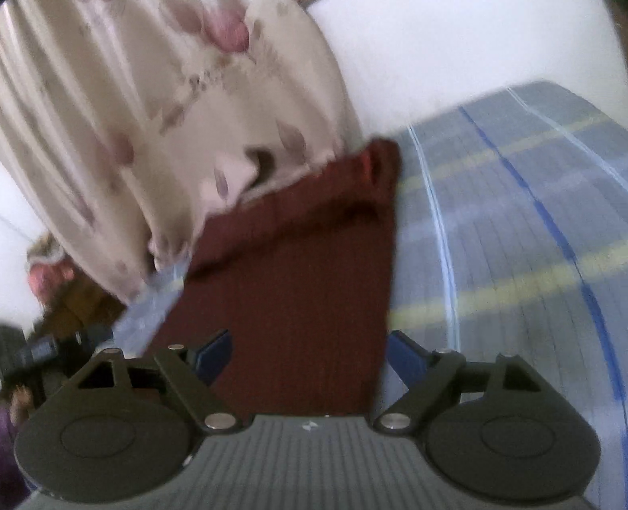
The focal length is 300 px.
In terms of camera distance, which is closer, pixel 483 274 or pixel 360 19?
pixel 483 274

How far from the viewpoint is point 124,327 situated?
2.140ft

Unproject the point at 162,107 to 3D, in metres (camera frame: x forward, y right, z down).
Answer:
(0.606, -0.373, -0.371)

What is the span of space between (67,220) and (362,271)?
139.3 centimetres

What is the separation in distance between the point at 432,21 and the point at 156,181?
72.5 cm

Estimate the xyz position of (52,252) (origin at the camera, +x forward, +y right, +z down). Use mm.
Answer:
(1010, -1245, -19)

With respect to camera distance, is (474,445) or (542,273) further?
(542,273)

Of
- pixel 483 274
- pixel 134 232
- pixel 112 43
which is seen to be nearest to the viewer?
pixel 483 274

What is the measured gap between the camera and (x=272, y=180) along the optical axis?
0.662m

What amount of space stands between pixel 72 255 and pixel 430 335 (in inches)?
58.21

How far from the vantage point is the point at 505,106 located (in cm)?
35.8

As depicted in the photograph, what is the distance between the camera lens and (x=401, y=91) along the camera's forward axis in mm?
469

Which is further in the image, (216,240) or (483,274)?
(216,240)

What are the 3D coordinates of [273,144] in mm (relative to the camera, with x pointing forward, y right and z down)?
(573, -80, -224)

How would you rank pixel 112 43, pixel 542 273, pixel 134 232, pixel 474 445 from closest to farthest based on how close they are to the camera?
1. pixel 474 445
2. pixel 542 273
3. pixel 112 43
4. pixel 134 232

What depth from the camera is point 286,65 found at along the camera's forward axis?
45.8 cm

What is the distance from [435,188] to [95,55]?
852 mm

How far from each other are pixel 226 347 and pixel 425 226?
24.1 centimetres

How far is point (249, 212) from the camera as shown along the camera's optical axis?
1.732 ft

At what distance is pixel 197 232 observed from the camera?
754mm

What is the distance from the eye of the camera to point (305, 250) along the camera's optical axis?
1.182 ft

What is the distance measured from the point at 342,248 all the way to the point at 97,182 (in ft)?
2.755

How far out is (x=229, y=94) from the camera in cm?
50.0
